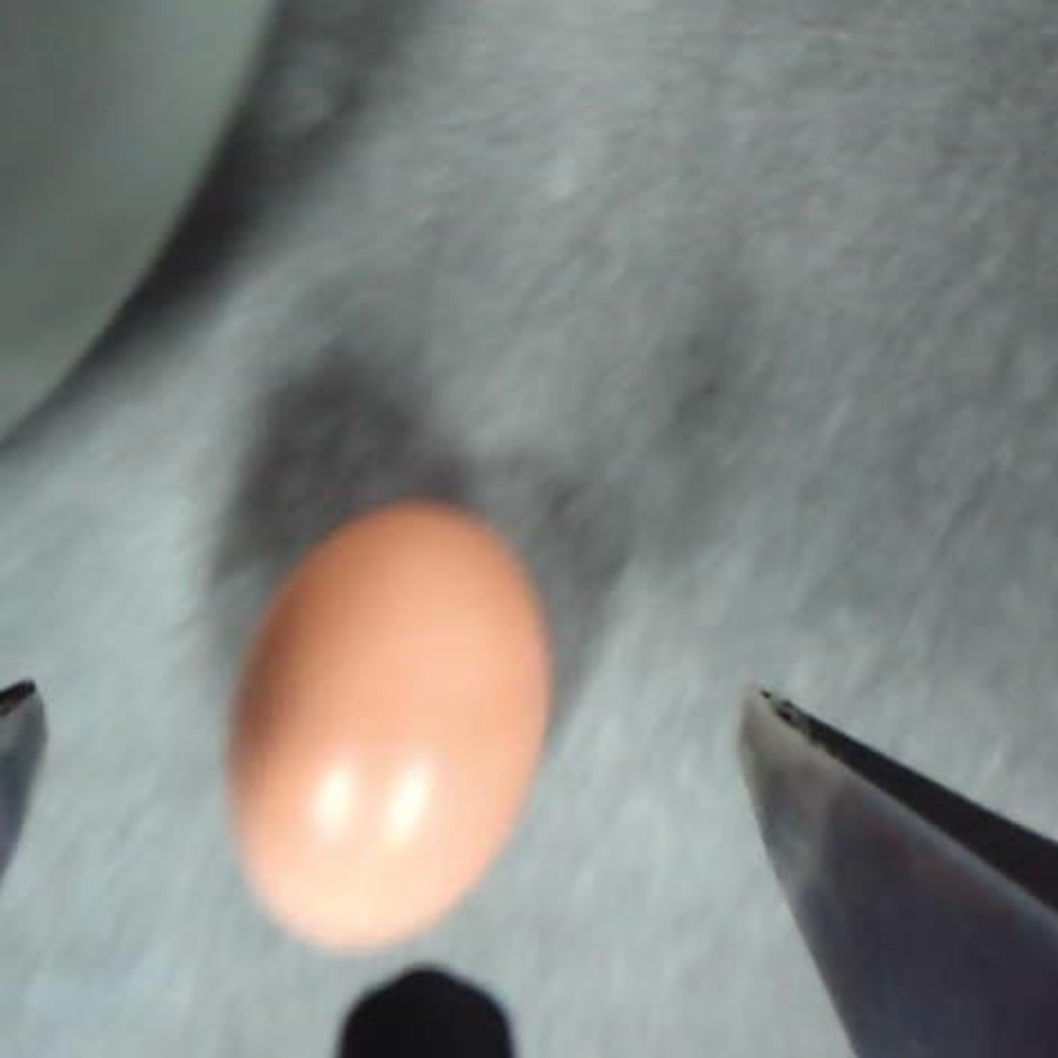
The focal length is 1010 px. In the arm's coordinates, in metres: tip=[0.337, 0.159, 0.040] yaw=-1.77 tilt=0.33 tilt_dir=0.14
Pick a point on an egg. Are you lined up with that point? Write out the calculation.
Egg: at (389, 722)
Where the gripper would land: (412, 711)
Error right in the image ≈ -0.002 m
Error up in the image ≈ 0.001 m
Image right, in the arm's axes = (cos(yaw), sin(yaw)) = (cos(-1.77), sin(-1.77)) = (-0.198, -0.980)
Image up, in the arm's axes = (-sin(yaw), cos(yaw)) = (0.980, -0.198)
Move = error right × image right + error up × image up = -0.002 × (-0.198, -0.980) + 0.001 × (0.980, -0.198) = (0.001, 0.002) m
Goal = tip + move = (0.337, 0.159) + (0.001, 0.002) = (0.338, 0.161) m
Distance to move = √(0.001² + 0.002²) = 0.002 m
Lined up (within 0.02 m)? 0.002 < 0.02, so yes
